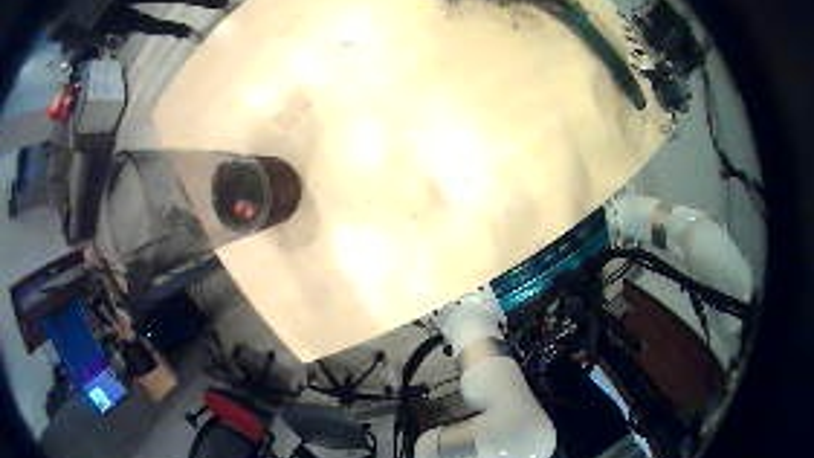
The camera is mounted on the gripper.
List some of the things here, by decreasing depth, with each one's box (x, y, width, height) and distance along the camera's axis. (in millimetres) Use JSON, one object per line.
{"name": "black office chair", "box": [206, 330, 98, 79], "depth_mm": 1593}
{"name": "black office chair", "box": [304, 351, 90, 55], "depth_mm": 1311}

